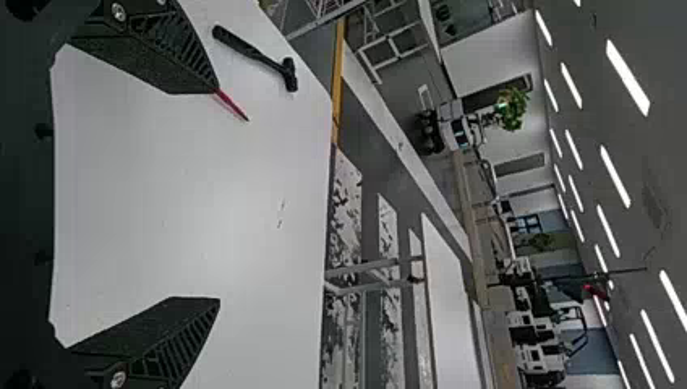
The depth of the spot at pixel column 352, row 297 is 224 cm.
The distance from the camera to the spot at pixel column 328, row 73 is 282 cm.
Between the spot at pixel column 324, row 221 and the spot at pixel column 541, row 331, the object deeper in the scene is the spot at pixel column 541, row 331.
Taking depth into account, the spot at pixel column 514, row 205 and the spot at pixel column 618, row 255 are 552 cm apart.
Out of the spot at pixel column 18, row 216 and the spot at pixel column 514, row 205, closest to the camera is the spot at pixel column 18, row 216.
The estimated depth of the spot at pixel column 618, row 255 from the camera is 722 cm.
